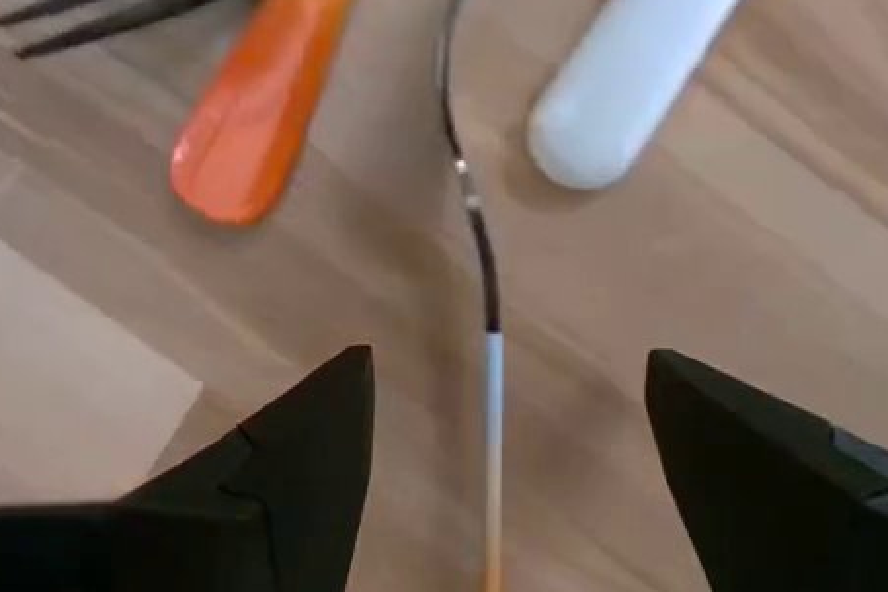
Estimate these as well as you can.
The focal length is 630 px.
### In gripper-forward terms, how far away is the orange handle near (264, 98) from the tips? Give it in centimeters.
2.0

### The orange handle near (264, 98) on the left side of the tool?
yes

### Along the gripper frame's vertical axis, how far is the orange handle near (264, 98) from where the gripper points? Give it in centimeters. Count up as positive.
4.4

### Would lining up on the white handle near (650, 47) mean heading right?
yes

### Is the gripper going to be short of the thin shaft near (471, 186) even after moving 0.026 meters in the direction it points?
no

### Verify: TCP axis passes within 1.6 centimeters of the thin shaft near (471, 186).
no

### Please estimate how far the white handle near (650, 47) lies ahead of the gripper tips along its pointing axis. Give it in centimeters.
1.3

